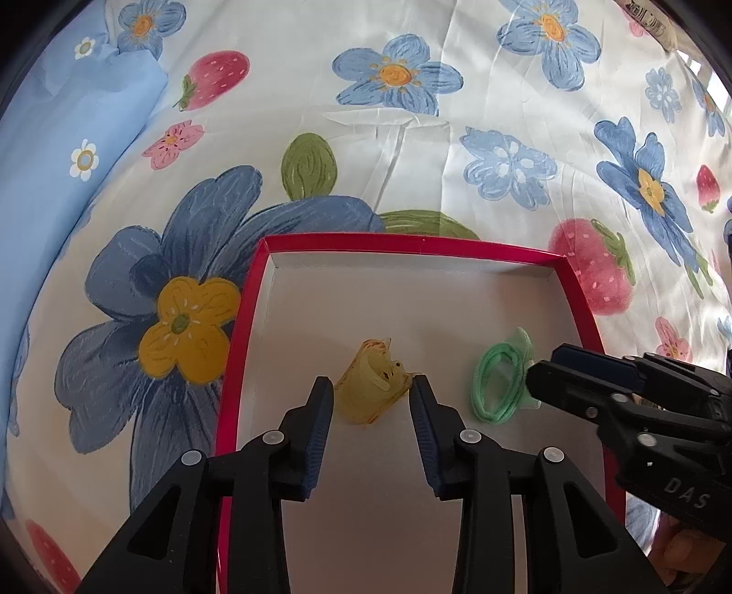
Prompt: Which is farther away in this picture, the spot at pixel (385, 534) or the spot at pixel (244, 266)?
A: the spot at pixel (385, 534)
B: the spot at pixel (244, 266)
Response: B

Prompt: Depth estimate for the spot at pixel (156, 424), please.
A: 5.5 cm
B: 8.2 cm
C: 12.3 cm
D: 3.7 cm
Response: C

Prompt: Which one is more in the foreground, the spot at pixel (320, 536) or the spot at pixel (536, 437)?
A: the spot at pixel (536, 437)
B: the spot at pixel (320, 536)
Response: B

